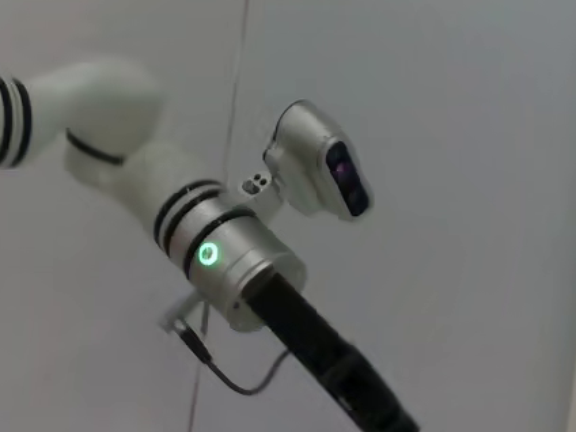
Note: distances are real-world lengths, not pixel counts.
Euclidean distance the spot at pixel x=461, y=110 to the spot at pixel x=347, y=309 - 209 mm
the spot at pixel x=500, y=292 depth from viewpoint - 769 mm
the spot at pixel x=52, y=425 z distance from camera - 707 mm
